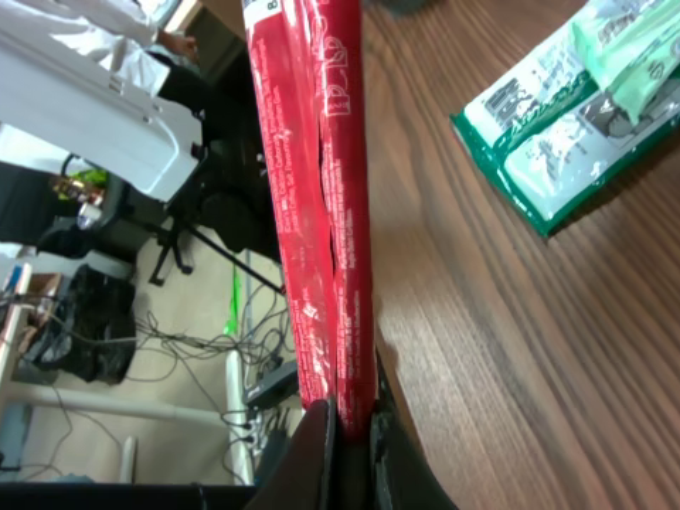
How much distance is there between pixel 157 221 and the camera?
292.2cm

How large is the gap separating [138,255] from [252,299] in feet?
5.608

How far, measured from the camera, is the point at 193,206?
14.02 inches

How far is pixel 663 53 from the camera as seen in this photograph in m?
0.251

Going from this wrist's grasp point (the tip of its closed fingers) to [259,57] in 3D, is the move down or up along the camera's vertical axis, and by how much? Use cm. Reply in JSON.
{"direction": "up", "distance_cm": 7.6}

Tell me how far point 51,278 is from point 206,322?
125.0cm

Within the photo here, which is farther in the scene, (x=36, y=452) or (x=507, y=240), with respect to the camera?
(x=36, y=452)

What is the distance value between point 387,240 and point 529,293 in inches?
5.76

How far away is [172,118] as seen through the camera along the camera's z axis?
0.340 metres

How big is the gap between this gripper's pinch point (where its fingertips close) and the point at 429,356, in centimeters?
25.7

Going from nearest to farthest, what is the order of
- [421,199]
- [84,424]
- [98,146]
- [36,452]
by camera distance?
[98,146], [421,199], [84,424], [36,452]

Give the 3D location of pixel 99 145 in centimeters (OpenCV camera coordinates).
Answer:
(-16.2, -7.4, 31.4)

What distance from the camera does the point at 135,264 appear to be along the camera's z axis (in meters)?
3.458

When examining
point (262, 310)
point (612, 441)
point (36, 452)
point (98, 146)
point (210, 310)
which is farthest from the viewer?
point (36, 452)

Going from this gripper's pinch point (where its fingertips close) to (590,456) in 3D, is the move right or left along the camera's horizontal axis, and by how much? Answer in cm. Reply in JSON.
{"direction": "right", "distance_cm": 13.4}

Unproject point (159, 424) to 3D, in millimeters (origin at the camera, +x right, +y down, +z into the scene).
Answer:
(-927, 872, 2383)

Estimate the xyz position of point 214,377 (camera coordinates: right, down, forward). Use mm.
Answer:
(-589, 578, 2183)

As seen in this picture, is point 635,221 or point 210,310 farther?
point 210,310

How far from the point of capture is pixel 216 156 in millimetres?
351

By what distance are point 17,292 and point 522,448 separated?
5.447 ft

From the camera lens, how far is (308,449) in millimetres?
71

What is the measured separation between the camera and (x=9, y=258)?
2.774 meters

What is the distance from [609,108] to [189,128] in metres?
0.297

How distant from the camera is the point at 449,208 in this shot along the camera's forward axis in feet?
1.235

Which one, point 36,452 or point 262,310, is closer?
point 262,310

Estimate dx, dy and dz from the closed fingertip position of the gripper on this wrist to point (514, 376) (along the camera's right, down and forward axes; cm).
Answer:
(10.9, 4.3, 19.5)

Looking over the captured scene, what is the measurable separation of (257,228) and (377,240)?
0.113 metres
